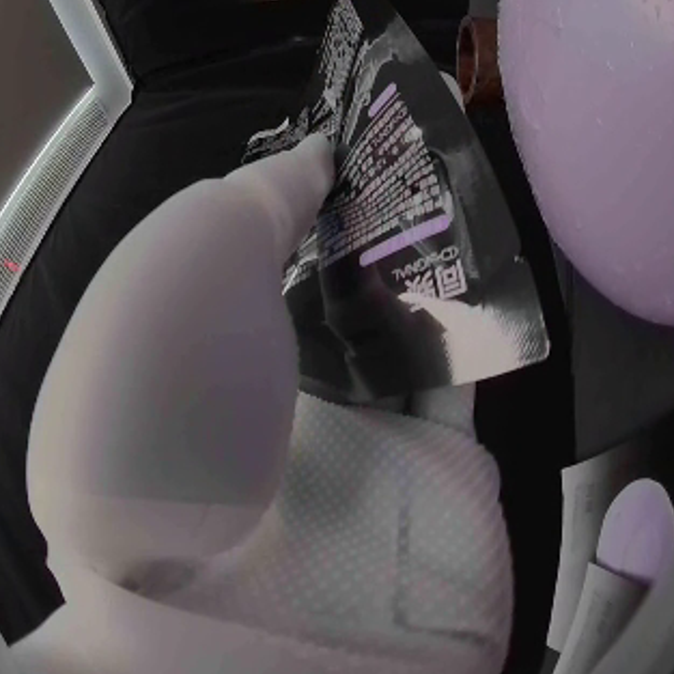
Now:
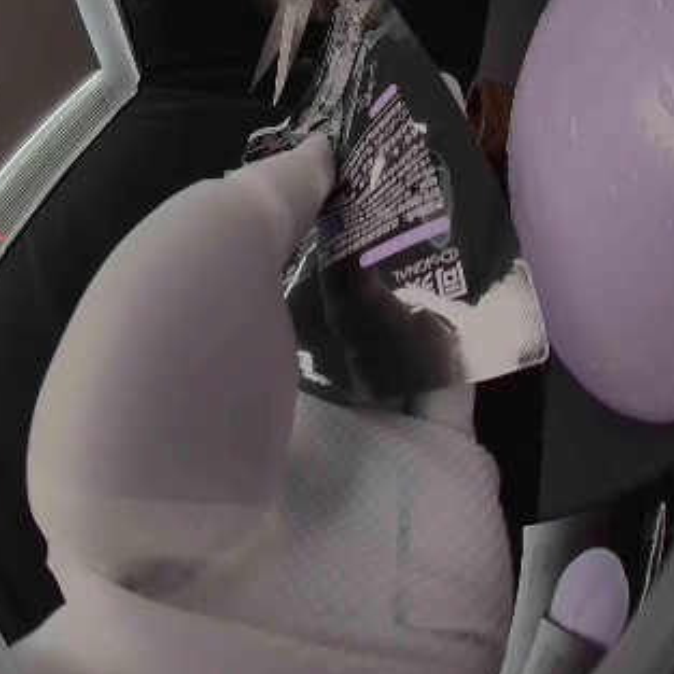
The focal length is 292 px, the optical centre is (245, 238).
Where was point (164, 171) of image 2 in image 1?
[167, 173]
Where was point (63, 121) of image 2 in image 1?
[62, 143]
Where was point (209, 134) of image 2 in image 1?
[208, 129]
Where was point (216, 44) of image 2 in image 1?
[204, 39]
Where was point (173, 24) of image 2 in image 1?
[159, 28]
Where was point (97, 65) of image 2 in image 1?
[90, 82]
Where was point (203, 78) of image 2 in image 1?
[195, 75]
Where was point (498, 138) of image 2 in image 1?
[493, 74]
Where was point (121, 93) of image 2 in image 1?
[116, 105]
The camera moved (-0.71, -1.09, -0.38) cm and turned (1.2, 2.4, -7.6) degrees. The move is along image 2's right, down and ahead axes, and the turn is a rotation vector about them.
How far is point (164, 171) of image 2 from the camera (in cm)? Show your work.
Match in image 1: (167, 173)
Lens distortion: too large to triangulate
Estimated depth ~ 110.0 cm
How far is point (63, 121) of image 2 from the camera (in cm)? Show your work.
Match in image 1: (62, 143)
Lens distortion: too large to triangulate
Estimated depth ~ 125.3 cm
